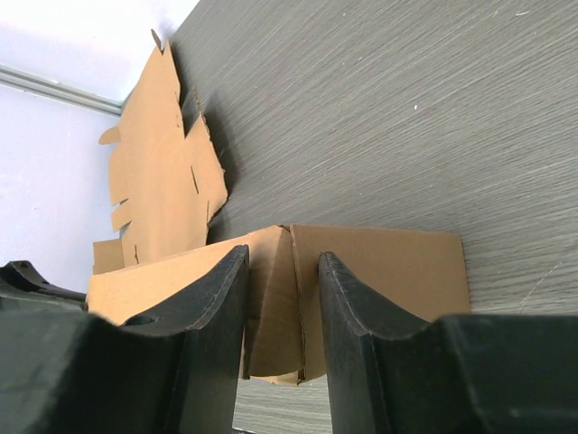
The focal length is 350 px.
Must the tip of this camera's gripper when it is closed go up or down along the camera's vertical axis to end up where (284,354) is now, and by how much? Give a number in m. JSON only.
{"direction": "down", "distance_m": 0.034}

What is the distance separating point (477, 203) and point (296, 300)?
0.191 metres

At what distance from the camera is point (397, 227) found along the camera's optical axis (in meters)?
0.310

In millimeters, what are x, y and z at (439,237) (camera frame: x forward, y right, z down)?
(245, 104, 14)

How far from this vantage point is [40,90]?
817mm

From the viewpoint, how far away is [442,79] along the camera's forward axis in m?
0.296

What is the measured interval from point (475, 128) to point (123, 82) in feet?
2.834

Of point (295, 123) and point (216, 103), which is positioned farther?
point (216, 103)

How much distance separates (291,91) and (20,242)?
2.174 ft

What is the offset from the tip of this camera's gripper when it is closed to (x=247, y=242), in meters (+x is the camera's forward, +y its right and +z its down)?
(0.009, -0.017, -0.006)

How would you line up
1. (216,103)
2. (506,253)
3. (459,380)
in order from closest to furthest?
(459,380) → (506,253) → (216,103)

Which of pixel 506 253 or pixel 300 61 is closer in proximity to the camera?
pixel 506 253

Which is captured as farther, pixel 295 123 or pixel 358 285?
pixel 295 123

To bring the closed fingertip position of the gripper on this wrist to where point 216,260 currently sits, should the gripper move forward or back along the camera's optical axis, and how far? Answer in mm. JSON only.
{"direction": "forward", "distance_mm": 19}

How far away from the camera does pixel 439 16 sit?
30.3 cm

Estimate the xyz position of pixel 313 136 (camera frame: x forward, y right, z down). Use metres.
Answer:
(0.395, 0.026, -0.089)

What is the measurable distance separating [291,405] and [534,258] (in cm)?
27.9

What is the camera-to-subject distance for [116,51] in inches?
30.53

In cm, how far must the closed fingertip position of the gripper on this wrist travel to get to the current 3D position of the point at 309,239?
1.4

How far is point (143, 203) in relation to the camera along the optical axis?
2.382 feet

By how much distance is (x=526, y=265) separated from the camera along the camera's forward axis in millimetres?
239

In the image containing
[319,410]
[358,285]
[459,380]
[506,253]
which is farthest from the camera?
[319,410]

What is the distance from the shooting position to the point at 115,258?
0.762 meters

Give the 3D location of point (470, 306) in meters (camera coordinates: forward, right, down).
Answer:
(0.258, 0.132, 0.066)

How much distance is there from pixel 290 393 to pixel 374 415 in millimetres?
353

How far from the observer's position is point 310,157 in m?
0.397

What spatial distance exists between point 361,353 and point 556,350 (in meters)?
0.037
